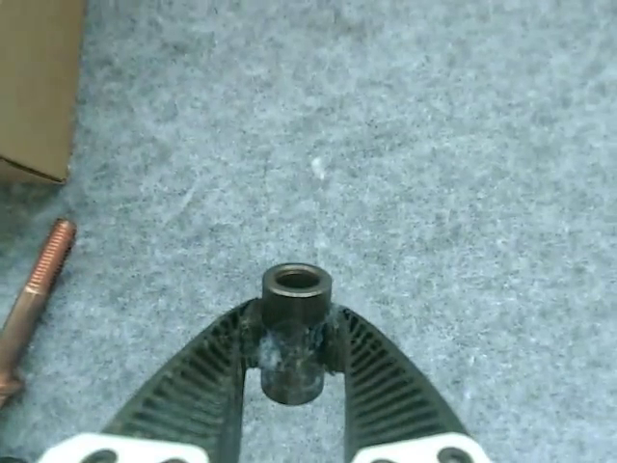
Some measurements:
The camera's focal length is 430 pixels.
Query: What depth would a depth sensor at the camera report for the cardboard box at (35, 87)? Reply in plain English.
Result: 16.0 centimetres or so.
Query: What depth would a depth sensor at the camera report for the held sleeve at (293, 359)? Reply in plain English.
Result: 11.2 centimetres or so.
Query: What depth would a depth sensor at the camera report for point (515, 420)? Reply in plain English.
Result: 16.6 centimetres or so.
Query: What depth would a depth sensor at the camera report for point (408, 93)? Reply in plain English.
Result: 18.2 centimetres or so.
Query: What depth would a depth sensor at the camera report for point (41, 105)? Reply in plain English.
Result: 16.5 centimetres or so.
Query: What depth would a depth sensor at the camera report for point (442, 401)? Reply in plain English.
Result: 8.8 centimetres or so.
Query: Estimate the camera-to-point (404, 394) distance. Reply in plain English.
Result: The camera is 9.0 centimetres from point (404, 394).
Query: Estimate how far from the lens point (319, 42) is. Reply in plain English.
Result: I'd say 18.6 centimetres.
